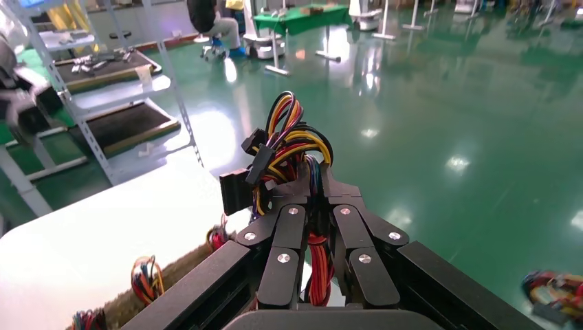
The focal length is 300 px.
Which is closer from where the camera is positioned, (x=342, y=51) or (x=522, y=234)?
(x=522, y=234)

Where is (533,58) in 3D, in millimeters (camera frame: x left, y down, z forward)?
(-2874, -1317, 3565)

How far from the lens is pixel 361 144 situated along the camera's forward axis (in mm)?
2424

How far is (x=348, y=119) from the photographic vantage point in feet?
9.00

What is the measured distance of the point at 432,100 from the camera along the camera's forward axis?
289.5 centimetres

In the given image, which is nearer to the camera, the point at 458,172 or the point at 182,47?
the point at 458,172

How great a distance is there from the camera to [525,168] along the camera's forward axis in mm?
1989

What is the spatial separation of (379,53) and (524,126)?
2.24 meters

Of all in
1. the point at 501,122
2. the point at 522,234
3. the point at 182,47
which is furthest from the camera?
the point at 182,47

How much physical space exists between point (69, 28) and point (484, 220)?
3.87 m

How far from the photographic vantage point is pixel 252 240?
10.0 centimetres

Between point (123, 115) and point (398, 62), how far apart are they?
327.0cm

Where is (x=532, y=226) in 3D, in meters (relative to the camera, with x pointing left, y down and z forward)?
(-1.292, 0.315, 1.607)

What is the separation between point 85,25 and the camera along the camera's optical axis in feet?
9.79

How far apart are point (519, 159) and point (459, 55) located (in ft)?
7.67

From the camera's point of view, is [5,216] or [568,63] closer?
[5,216]

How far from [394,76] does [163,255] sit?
11.024 feet

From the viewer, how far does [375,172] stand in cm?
211.0

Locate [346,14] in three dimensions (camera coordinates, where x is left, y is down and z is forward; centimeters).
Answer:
(-67.7, -196.4, 381.2)

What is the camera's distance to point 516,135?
7.587 ft

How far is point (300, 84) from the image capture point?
3.53 meters

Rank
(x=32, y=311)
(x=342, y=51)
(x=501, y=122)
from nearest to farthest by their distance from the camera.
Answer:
(x=32, y=311) < (x=501, y=122) < (x=342, y=51)

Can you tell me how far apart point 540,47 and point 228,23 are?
166.31 inches
